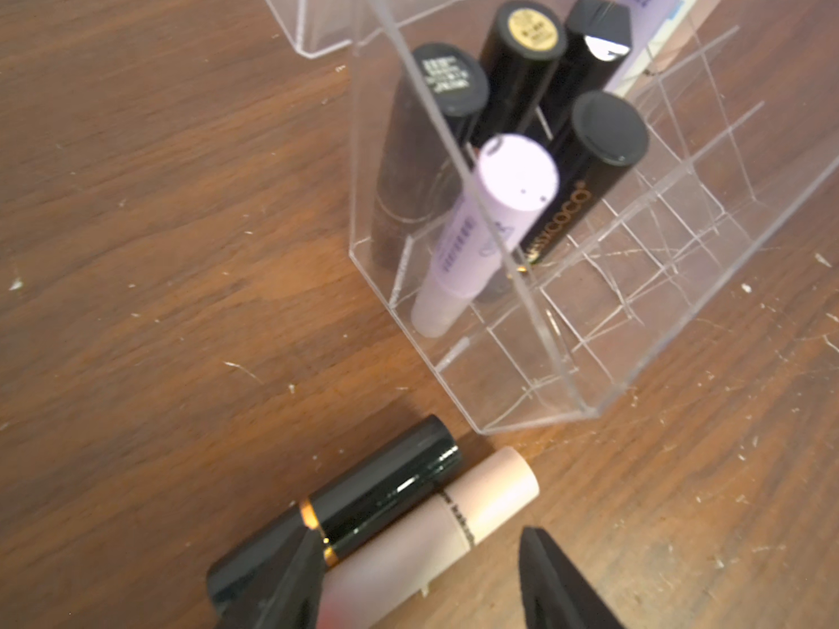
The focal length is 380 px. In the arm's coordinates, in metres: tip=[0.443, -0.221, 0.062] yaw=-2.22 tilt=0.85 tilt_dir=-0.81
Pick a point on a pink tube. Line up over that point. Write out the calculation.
Pink tube: pixel (485, 497)
Spot straight below the gripper: (403, 524)
Error right in the image ≈ 0.026 m
Error up in the image ≈ 0.007 m
Image right, in the arm's axes = (cos(yaw), sin(yaw)) = (cos(-2.22), sin(-2.22)) = (-0.605, -0.797)
Image up, in the arm's axes = (-sin(yaw), cos(yaw)) = (0.797, -0.605)
Move = error right × image right + error up × image up = 0.026 × (-0.605, -0.797) + 0.007 × (0.797, -0.605) = (-0.010, -0.025) m
Target = tip + move = (0.443, -0.221) + (-0.010, -0.025) = (0.433, -0.246) m
Distance to move = √((-0.010)² + (-0.025)²) = 0.027 m
Lined up before the move (within 0.02 m)? 0.027 ≥ 0.02, so no
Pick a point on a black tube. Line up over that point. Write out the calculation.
Black tube: pixel (390, 479)
Spot straight below the gripper: (403, 524)
Error right in the image ≈ -0.005 m
Error up in the image ≈ 0.013 m
Image right, in the arm's axes = (cos(yaw), sin(yaw)) = (cos(-2.22), sin(-2.22)) = (-0.605, -0.797)
Image up, in the arm's axes = (-sin(yaw), cos(yaw)) = (0.797, -0.605)
Move = error right × image right + error up × image up = -0.005 × (-0.605, -0.797) + 0.013 × (0.797, -0.605) = (0.013, -0.004) m
Target = tip + move = (0.443, -0.221) + (0.013, -0.004) = (0.456, -0.225) m
Distance to move = √(0.013² + (-0.004)²) = 0.014 m
Lined up before the move (within 0.02 m)? 0.014 < 0.02, so yes
